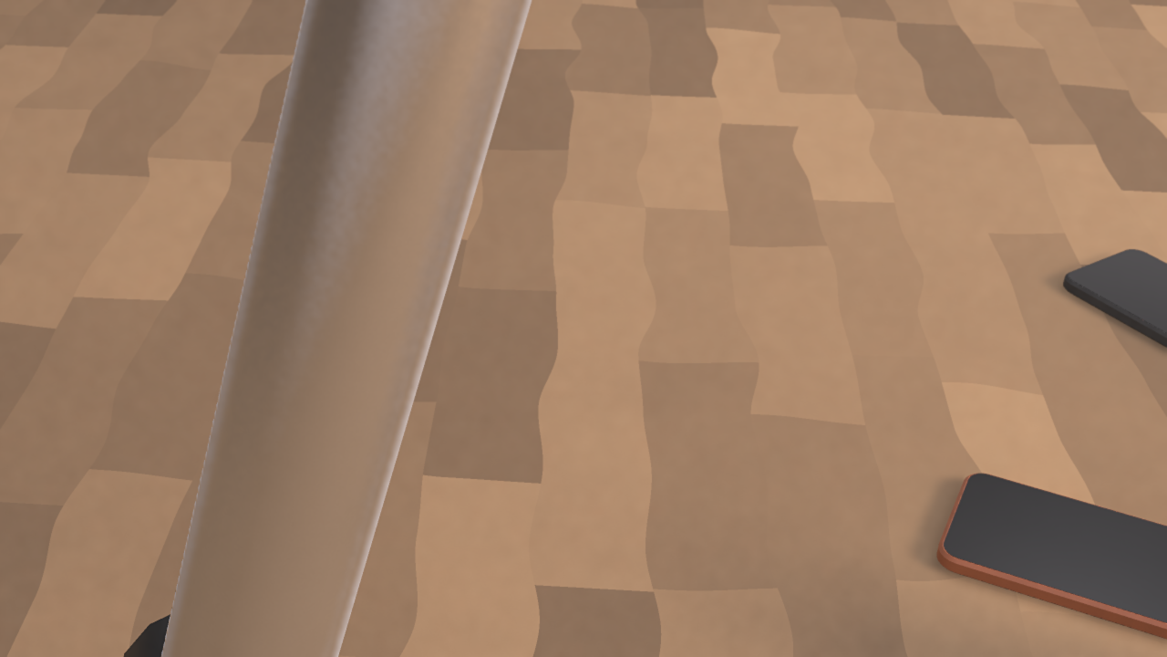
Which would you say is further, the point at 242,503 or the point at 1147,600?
the point at 1147,600

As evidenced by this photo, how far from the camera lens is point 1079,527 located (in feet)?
2.333

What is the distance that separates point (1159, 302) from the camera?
889mm

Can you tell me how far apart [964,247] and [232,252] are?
0.445m

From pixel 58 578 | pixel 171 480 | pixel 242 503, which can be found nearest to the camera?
pixel 242 503

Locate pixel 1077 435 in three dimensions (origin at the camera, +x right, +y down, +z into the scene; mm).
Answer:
(253, 55, 787)

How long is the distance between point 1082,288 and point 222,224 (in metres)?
0.514

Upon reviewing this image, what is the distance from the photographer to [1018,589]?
68.0cm

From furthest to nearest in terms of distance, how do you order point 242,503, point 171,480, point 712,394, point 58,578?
point 712,394, point 171,480, point 58,578, point 242,503

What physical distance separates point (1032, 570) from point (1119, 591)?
0.037 metres

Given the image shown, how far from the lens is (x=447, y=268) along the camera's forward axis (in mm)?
347

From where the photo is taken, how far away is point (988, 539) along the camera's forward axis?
27.58 inches

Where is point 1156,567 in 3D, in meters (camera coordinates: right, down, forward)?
(0.258, 0.107, 0.690)

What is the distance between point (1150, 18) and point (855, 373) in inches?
25.89

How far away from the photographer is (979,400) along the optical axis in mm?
810

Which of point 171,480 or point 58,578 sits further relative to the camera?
point 171,480

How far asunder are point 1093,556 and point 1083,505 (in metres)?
0.037

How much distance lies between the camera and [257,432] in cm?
35.3

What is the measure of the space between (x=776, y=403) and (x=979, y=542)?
14.0cm

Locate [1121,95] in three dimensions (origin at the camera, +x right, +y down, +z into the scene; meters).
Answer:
(0.409, -0.177, 1.167)

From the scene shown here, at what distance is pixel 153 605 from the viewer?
64.9cm

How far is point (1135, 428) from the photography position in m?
0.795
